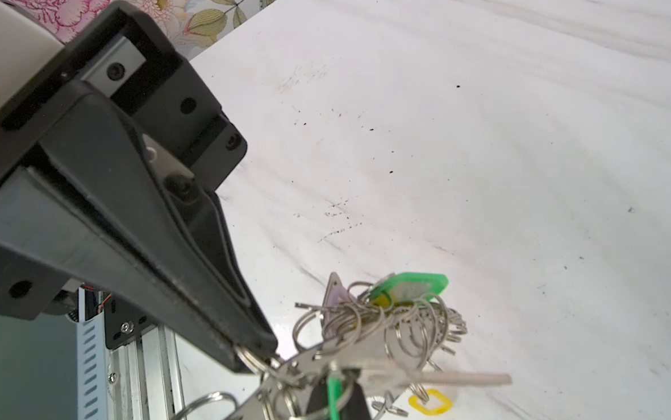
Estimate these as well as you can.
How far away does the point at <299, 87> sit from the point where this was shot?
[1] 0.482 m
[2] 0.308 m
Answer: 1
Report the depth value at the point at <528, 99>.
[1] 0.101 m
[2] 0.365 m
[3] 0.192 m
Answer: 2
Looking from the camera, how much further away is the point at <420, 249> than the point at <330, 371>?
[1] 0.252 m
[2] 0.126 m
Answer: 1
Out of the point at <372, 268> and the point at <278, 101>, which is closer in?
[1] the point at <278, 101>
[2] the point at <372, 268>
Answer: 2
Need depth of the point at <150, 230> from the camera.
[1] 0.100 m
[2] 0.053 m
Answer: 1
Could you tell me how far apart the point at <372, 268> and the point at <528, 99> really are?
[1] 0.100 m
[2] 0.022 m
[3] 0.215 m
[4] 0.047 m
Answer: 3
